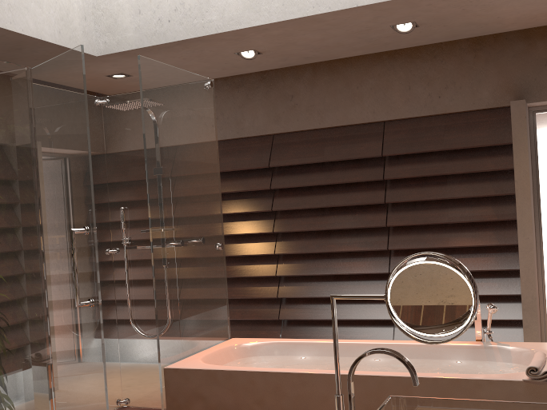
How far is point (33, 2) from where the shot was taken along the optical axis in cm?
442

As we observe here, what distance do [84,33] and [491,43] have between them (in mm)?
3034

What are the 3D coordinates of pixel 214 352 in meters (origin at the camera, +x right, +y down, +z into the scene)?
(-0.35, 0.89, 4.20)

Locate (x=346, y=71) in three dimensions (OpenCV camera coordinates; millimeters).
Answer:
(601, -1103, 5971)

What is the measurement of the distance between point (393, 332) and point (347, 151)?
1532mm

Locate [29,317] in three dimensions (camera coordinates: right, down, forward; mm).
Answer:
(-751, 347, 2134)

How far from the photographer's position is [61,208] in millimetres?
3738

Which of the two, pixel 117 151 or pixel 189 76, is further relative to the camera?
pixel 117 151

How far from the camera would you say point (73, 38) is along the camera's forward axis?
4784 mm

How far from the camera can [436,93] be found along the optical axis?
5709 mm

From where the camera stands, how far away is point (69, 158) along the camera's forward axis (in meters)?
3.65

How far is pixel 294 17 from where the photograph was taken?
4467 millimetres

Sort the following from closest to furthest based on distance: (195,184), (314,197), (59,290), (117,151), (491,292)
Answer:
(59,290), (195,184), (117,151), (491,292), (314,197)

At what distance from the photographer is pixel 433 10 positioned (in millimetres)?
4555

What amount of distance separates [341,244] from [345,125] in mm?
1001

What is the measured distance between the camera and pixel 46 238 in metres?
3.89

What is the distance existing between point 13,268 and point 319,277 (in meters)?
4.19

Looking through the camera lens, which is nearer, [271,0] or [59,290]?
[59,290]

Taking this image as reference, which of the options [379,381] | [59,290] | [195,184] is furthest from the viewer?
[195,184]

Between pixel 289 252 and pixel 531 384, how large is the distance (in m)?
3.15

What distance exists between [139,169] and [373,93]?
212 centimetres

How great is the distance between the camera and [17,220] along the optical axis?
2.12 metres

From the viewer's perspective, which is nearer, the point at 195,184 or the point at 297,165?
the point at 195,184
